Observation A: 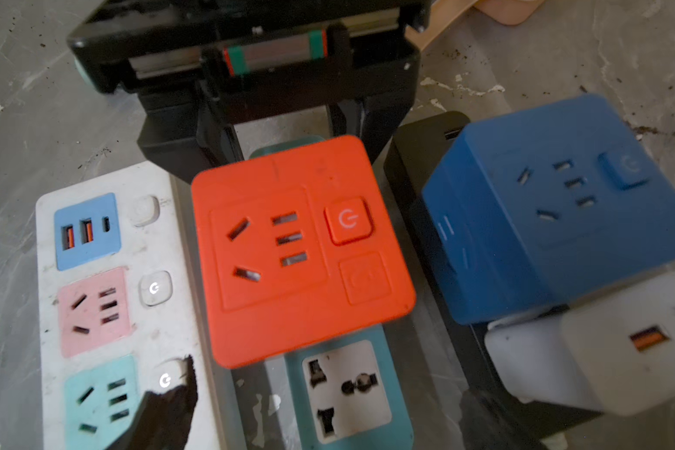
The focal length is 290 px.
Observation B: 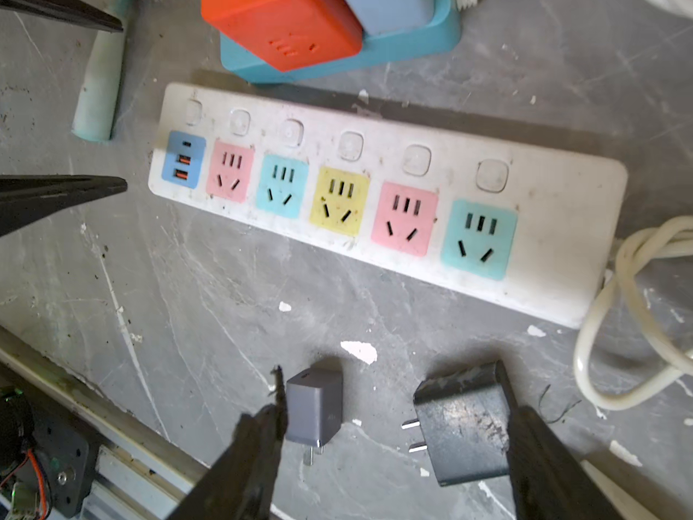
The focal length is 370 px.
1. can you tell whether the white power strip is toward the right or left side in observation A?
left
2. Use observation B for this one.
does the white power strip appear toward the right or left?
right
